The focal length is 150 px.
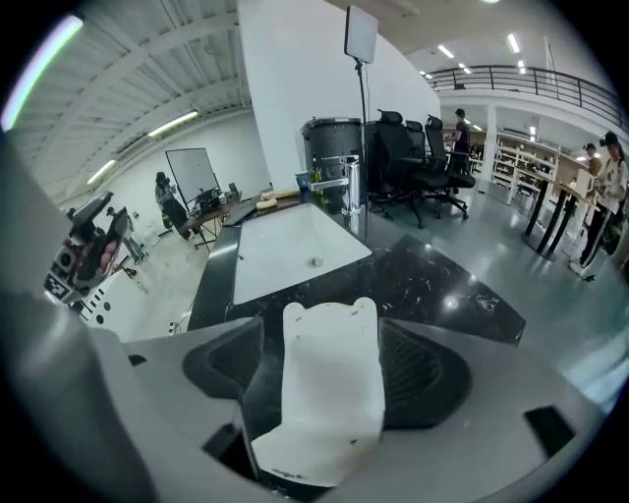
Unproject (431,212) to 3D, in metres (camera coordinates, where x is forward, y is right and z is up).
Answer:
(1.576, 1.482, 0.445)

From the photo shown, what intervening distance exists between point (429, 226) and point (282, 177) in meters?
1.593

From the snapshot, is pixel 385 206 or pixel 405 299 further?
pixel 385 206

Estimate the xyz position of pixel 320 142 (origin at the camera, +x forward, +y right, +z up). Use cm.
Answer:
(126.5, 5.3, 101.8)

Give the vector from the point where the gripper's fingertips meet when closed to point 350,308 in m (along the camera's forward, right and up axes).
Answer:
(0.034, 0.042, -0.009)

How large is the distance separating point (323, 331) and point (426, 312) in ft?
0.531

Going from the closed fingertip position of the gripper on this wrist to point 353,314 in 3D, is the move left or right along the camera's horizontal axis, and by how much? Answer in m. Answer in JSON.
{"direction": "right", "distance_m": 0.044}

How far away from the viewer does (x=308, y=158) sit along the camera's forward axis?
1.368 meters

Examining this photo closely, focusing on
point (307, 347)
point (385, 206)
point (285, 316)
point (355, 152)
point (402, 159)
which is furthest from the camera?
point (385, 206)

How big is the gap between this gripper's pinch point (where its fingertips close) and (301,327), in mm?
33

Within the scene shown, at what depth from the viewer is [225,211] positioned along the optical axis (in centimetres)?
129.3

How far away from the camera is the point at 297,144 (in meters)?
1.109

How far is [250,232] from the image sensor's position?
1.684 ft

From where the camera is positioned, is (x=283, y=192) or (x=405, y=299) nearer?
(x=405, y=299)

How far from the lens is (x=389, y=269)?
25.5 cm

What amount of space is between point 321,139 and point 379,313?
5.093 ft

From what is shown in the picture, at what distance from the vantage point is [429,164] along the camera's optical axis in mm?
1343

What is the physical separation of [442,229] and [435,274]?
1570 mm

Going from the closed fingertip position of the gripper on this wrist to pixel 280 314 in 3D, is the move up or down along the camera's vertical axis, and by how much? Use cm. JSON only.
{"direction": "down", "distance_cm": 5.2}

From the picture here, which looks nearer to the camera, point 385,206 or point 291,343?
point 291,343

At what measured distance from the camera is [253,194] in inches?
163.50

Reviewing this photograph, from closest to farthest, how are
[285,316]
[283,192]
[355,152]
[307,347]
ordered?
[307,347] → [285,316] → [283,192] → [355,152]

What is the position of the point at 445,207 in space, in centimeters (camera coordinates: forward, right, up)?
(161.6, 179.3, 54.9)

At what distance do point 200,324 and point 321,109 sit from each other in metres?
1.898

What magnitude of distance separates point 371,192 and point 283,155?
125.2cm

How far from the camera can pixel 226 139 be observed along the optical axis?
3154 mm

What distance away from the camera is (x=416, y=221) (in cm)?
148.6
